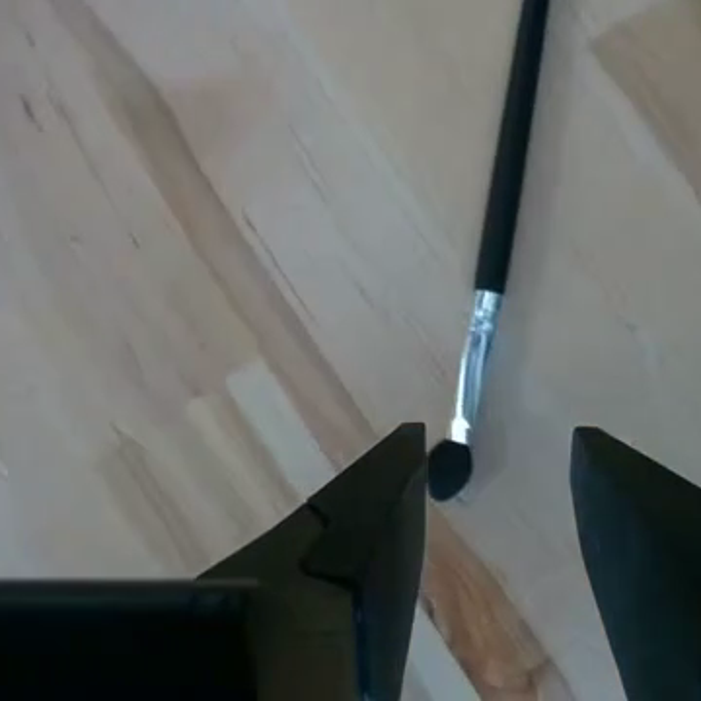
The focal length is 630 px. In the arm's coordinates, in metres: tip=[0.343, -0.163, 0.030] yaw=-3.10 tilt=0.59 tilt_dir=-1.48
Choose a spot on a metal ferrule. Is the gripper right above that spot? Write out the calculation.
Metal ferrule: pixel (485, 312)
Going straight down, the gripper lands at: (501, 471)
Error right in the picture: about -0.003 m
Error up in the picture: about 0.032 m
Picture right, in the arm's axes = (cos(yaw), sin(yaw)) = (cos(-3.10), sin(-3.10)) = (-0.999, -0.042)
Picture up, in the arm's axes = (-sin(yaw), cos(yaw)) = (0.042, -0.999)
Move = error right * picture right + error up * picture up = -0.003 * (-0.999, -0.042) + 0.032 * (0.042, -0.999) = (0.004, -0.032) m
New position = tip + move = (0.343, -0.163) + (0.004, -0.032) = (0.347, -0.195) m
Distance to move = sqrt(0.004^2 + (-0.032)^2) = 0.032 m
Lined up (within 0.02 m)? 0.032 >= 0.02, so no
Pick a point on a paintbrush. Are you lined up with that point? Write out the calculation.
Paintbrush: pixel (450, 460)
Going straight down, the gripper lands at: (501, 471)
Error right in the picture: about -0.010 m
Error up in the picture: about 0.001 m
Picture right, in the arm's axes = (cos(yaw), sin(yaw)) = (cos(-3.10), sin(-3.10)) = (-0.999, -0.042)
Picture up, in the arm's axes = (-sin(yaw), cos(yaw)) = (0.042, -0.999)
Move = error right * picture right + error up * picture up = -0.010 * (-0.999, -0.042) + 0.001 * (0.042, -0.999) = (0.010, -0.001) m
New position = tip + move = (0.343, -0.163) + (0.010, -0.001) = (0.353, -0.164) m
Distance to move = sqrt(0.010^2 + (-0.001)^2) = 0.010 m
Lined up (within 0.02 m)? 0.010 < 0.02, so yes
